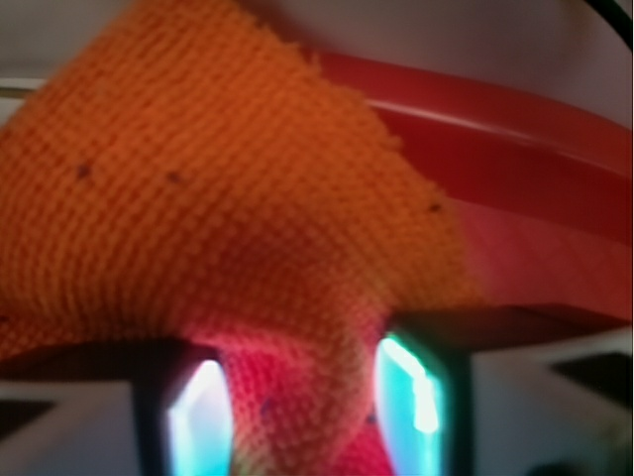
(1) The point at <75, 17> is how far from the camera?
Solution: approximately 7.8 cm
